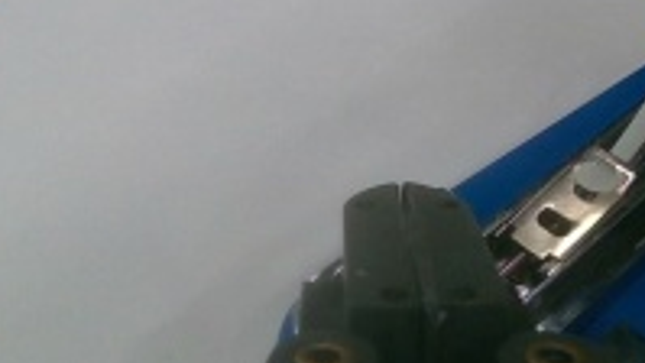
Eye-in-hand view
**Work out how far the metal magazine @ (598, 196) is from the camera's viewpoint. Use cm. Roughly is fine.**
12

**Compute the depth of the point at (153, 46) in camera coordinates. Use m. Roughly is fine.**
0.21

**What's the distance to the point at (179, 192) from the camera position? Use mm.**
167

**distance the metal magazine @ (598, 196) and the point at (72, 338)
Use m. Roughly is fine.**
0.10

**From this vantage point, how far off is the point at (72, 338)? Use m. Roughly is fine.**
0.14

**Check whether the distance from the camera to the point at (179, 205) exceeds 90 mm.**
Yes.

